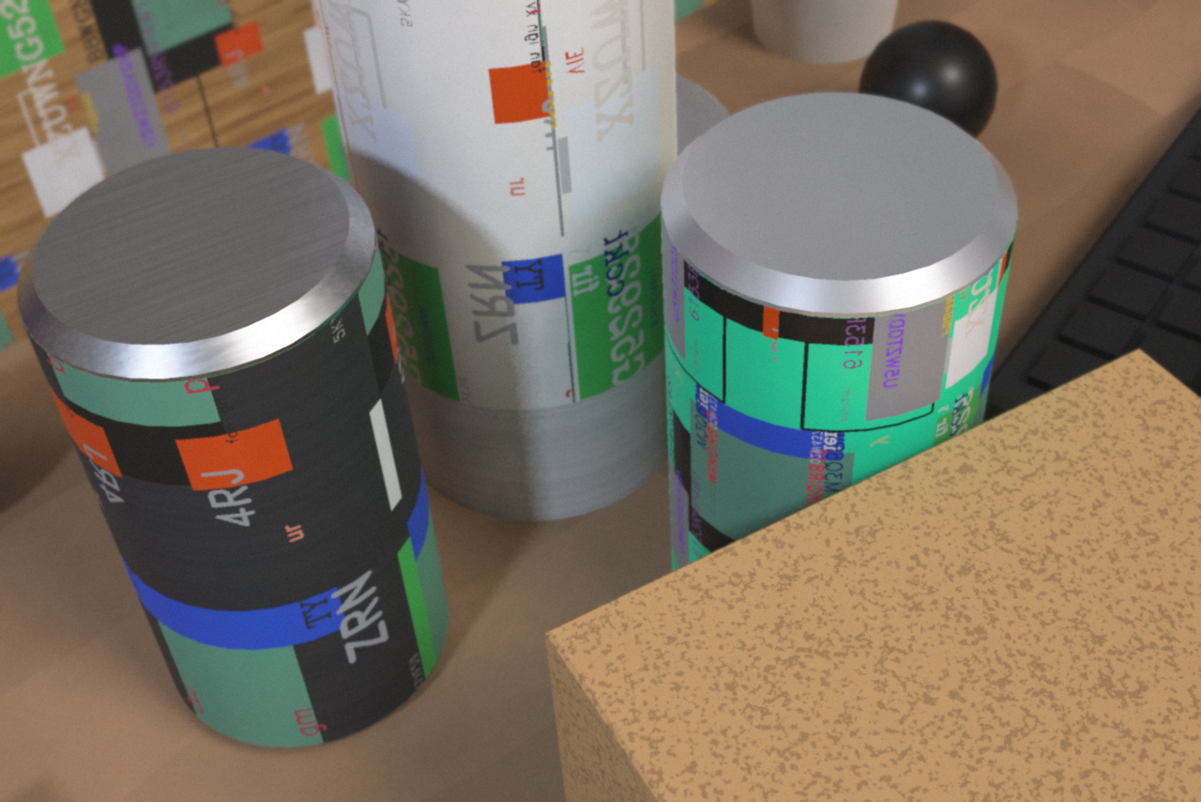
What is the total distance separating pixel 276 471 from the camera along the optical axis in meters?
0.283

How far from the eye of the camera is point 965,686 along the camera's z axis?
245 millimetres

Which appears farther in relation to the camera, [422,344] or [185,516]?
[422,344]

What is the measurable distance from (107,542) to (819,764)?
0.225 meters

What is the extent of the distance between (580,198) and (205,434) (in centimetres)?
9.7

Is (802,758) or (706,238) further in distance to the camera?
(706,238)

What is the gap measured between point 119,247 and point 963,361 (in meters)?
0.156

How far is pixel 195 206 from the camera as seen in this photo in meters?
0.290

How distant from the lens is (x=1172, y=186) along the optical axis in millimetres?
448

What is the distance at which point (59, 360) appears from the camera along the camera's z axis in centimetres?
26.8

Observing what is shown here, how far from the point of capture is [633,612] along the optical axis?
0.259 meters

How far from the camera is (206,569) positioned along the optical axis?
29.8 centimetres

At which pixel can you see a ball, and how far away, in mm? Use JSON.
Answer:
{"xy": [935, 72], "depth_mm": 460}

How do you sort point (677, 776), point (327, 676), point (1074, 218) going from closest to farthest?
1. point (677, 776)
2. point (327, 676)
3. point (1074, 218)

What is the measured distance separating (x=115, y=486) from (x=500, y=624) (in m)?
0.111

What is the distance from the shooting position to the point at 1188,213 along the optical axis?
1.439 ft

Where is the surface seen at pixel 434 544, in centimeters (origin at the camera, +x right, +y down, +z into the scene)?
(-3.7, 3.2, 34.7)

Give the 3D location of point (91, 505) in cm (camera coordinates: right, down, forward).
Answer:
(-13.4, 2.7, 40.3)
